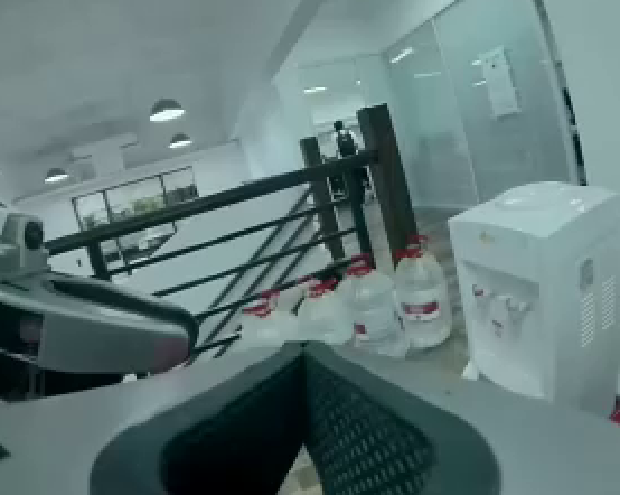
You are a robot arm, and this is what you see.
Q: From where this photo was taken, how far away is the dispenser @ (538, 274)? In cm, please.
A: 57.2 centimeters
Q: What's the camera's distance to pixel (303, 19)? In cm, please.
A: 222.6 centimeters
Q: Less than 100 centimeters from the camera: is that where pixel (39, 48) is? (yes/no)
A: no
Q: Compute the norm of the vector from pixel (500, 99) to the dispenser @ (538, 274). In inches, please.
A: 125.4 inches
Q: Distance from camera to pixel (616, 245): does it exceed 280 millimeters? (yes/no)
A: yes
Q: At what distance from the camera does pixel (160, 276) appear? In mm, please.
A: 2141 millimeters
